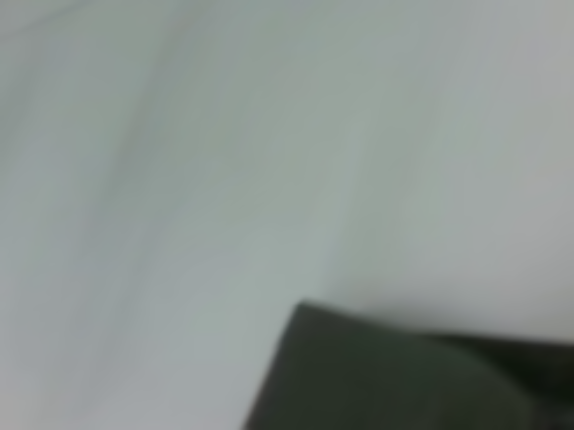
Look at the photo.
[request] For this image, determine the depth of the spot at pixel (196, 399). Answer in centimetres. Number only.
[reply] 51.0
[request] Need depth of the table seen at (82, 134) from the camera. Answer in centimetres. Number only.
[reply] 74.1
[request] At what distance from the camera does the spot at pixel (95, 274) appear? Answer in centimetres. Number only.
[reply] 63.6
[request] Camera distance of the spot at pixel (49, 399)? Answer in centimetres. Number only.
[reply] 61.0
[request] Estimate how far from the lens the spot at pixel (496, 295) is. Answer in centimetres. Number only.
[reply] 40.7
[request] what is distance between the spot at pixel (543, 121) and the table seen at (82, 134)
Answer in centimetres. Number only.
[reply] 38.8
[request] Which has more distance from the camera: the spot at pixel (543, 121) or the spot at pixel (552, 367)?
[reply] spot at pixel (543, 121)
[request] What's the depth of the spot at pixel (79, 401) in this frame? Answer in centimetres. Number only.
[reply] 58.5
